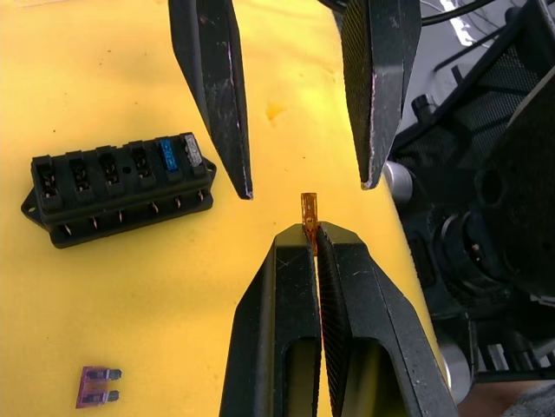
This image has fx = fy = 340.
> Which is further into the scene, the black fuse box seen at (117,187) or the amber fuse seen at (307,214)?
The black fuse box sits farther back.
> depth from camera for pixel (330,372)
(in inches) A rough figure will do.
Maybe 3 inches.
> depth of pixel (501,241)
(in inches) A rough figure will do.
Looks like 11 inches.
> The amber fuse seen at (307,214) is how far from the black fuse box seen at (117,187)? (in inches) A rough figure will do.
That's roughly 5 inches.
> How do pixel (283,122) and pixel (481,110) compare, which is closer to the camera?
Pixel (283,122) is in front.
